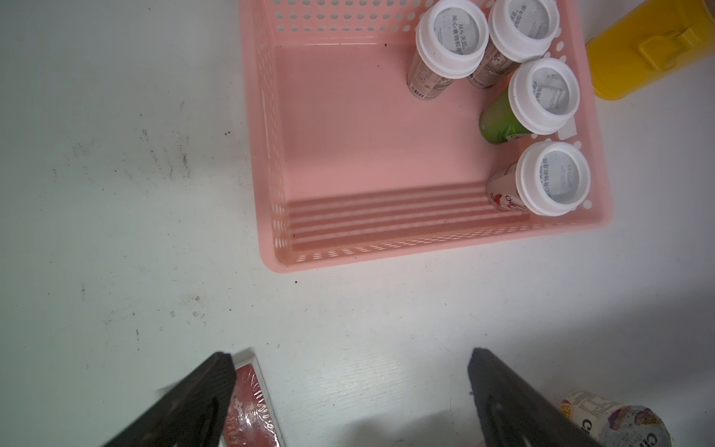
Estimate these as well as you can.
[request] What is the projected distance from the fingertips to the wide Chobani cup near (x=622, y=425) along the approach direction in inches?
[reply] 3.1 inches from the fingertips.
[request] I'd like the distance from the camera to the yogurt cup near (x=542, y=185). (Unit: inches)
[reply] Estimated at 9.7 inches.
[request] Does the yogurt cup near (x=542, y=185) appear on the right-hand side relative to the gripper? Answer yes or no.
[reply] Yes
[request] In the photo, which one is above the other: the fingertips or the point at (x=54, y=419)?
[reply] The fingertips appear above the point at (x=54, y=419) in the photo.
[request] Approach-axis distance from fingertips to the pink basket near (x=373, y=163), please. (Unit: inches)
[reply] 9.3 inches or so.
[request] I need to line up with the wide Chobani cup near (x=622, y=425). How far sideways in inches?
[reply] Roughly 11.0 inches to the right.
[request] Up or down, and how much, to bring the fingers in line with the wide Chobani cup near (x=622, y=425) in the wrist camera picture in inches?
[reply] 8.2 inches down relative to the gripper axis.
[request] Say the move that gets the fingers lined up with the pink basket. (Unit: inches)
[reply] Just 1.0 inches to the right and 0.3 inches up.
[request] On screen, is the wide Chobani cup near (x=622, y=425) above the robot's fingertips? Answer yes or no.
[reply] No.
